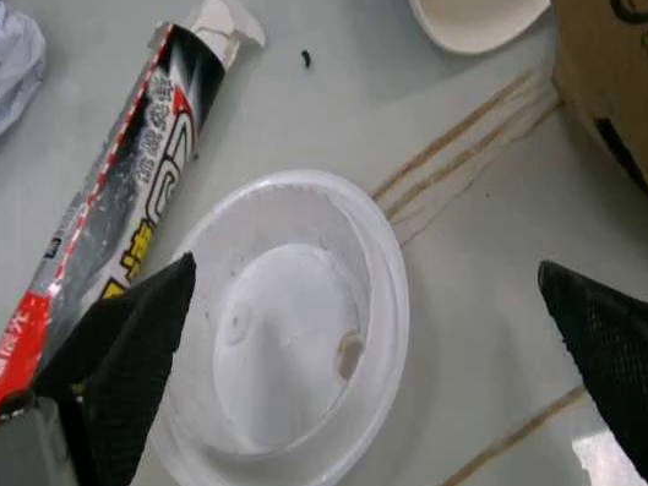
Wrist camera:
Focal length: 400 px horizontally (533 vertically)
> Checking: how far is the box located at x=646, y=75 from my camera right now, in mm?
98 millimetres
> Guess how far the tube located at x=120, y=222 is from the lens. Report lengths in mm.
162 millimetres
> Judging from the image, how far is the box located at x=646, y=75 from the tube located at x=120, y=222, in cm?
17.7 centimetres
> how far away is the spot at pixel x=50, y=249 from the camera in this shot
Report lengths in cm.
15.0 centimetres
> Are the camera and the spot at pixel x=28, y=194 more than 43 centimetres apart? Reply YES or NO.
NO
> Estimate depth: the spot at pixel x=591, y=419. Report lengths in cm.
11.5 centimetres
